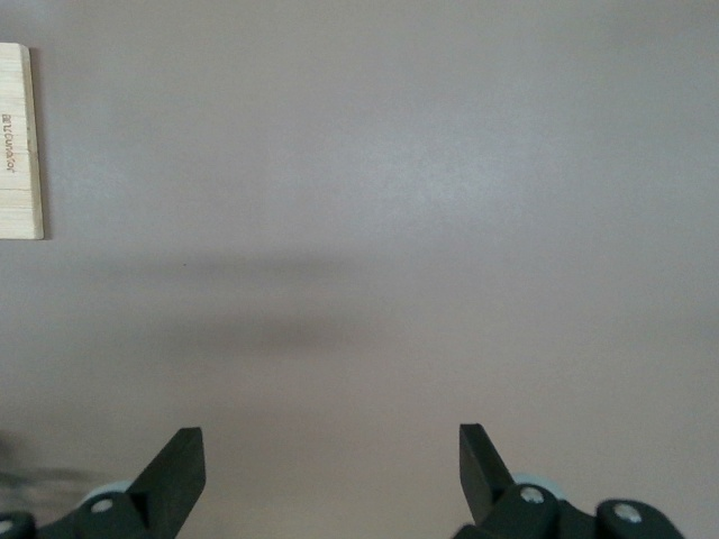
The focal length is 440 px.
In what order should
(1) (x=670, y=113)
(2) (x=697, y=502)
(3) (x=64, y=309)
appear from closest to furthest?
(1) (x=670, y=113) < (3) (x=64, y=309) < (2) (x=697, y=502)

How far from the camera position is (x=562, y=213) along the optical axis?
56.6 centimetres

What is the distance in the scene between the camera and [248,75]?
1.776 feet

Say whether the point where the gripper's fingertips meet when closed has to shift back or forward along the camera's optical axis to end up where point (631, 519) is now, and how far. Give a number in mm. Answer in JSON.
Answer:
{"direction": "back", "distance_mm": 71}

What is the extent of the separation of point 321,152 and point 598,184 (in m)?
0.360

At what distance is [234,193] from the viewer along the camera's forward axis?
0.562 meters

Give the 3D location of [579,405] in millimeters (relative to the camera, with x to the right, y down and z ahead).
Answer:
(303, 189, 604)

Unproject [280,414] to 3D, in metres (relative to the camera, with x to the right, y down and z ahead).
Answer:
(-0.114, 0.201, 0.605)

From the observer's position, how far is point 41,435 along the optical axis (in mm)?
609

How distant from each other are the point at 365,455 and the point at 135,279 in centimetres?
39.9

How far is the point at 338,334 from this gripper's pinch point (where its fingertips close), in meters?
0.427

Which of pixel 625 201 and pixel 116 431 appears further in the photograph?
pixel 116 431

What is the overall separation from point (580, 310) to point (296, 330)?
1.264 feet

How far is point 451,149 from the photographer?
0.554 meters

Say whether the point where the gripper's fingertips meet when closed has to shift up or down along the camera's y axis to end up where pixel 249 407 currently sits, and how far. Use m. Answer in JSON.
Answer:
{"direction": "down", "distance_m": 0.129}

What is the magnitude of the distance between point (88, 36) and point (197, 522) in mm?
672

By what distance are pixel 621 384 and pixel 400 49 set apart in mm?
538

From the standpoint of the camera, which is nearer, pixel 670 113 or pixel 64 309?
pixel 670 113

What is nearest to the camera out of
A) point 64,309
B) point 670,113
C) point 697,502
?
point 670,113

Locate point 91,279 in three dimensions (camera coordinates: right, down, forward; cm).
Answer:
(-36.2, 1.0, 57.7)

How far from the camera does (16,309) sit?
22.92 inches

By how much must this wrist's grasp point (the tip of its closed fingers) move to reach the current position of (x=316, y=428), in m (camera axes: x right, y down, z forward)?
(-0.054, 0.161, 0.444)

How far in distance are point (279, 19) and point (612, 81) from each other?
0.424m

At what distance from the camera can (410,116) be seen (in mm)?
548

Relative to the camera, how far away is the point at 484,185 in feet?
1.841

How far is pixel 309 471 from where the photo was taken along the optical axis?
61.8 centimetres
